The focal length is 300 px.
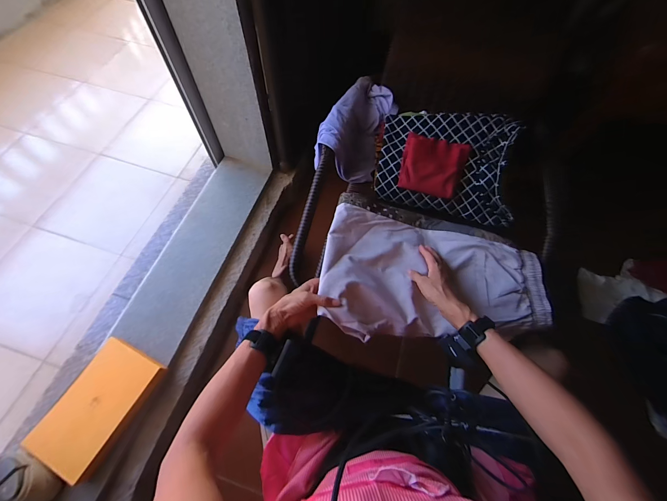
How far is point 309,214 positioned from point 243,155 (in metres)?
0.593

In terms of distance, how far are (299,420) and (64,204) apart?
1234 mm

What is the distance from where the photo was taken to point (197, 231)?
1024 mm

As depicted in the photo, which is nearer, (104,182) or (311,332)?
(311,332)

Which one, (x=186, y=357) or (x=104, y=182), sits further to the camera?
(x=104, y=182)

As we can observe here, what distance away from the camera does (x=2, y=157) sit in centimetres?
149.4

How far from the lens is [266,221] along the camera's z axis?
1083mm

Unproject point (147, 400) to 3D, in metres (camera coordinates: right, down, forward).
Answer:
(-0.521, 0.419, 0.829)

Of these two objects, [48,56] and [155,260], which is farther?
[48,56]

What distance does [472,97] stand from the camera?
889mm

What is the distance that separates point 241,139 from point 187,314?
0.623 meters

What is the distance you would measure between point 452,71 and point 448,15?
152mm

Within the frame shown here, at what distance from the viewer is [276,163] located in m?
1.116

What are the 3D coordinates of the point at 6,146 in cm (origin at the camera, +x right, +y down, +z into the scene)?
(-165.8, -52.7, 149.4)

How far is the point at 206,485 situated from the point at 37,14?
2.620 m

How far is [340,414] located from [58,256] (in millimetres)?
1106

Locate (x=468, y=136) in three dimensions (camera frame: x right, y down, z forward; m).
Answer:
(0.331, -0.282, 0.726)

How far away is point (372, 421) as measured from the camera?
56.7cm

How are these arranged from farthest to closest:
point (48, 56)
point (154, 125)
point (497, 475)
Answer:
1. point (48, 56)
2. point (154, 125)
3. point (497, 475)

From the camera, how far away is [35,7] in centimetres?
167.6

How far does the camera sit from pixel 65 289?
993mm

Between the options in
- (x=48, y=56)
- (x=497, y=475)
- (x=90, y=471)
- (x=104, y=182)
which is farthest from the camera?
(x=48, y=56)

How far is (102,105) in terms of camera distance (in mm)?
1856
